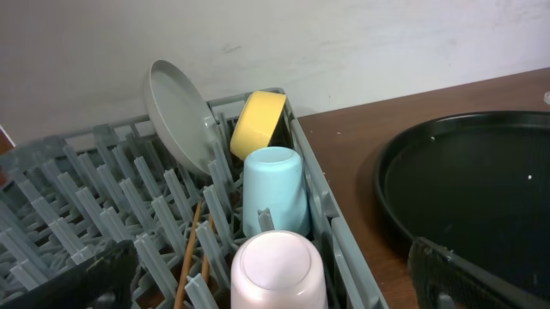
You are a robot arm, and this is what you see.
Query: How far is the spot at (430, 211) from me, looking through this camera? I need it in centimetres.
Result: 31.7 cm
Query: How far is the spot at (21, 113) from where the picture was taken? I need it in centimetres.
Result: 57.7 cm
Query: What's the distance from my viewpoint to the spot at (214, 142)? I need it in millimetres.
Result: 442 mm
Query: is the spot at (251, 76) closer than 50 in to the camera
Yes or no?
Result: Yes
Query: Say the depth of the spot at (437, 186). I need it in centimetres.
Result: 34.9 cm
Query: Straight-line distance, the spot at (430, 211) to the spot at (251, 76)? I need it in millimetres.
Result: 414 mm
